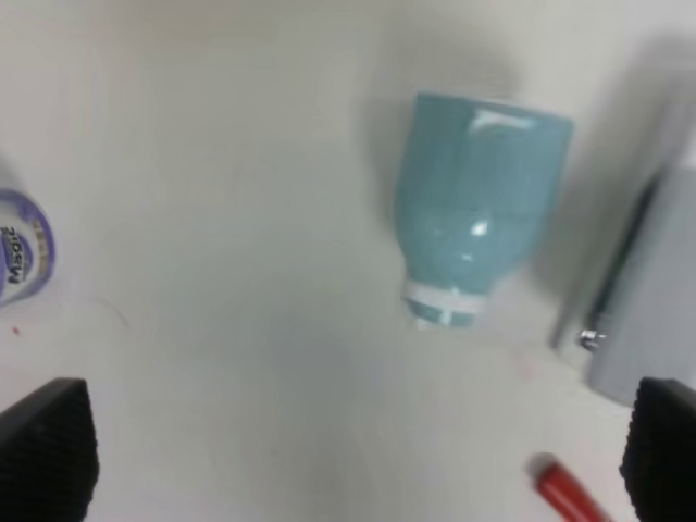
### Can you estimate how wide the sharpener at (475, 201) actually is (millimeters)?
That'd be about 53 millimeters.

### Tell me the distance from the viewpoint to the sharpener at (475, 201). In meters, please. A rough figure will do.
Roughly 0.22 meters.

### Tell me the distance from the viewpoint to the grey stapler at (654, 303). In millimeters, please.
That's 228 millimeters.

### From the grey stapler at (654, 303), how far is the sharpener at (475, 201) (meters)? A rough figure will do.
approx 0.07 meters

